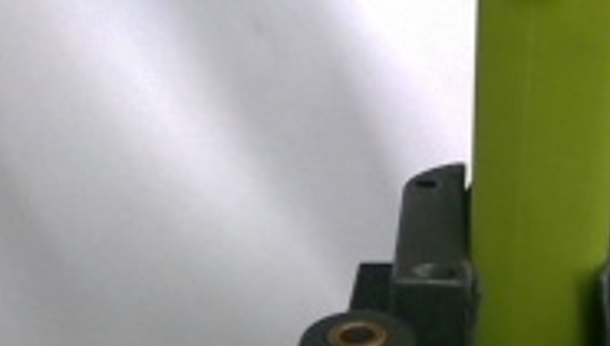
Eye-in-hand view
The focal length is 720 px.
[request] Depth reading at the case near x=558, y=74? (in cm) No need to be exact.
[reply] 7 cm
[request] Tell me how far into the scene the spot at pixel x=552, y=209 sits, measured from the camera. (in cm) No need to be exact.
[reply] 7 cm
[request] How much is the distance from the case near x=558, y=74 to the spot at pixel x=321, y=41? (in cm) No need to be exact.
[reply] 16 cm
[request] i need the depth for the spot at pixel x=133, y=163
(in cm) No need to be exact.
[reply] 17 cm
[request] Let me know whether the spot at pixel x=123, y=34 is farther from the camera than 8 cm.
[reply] yes
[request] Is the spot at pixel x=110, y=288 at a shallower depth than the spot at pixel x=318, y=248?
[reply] yes
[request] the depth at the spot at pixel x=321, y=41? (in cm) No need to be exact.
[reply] 22 cm
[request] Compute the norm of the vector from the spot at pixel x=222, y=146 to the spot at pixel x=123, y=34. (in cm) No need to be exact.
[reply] 4 cm
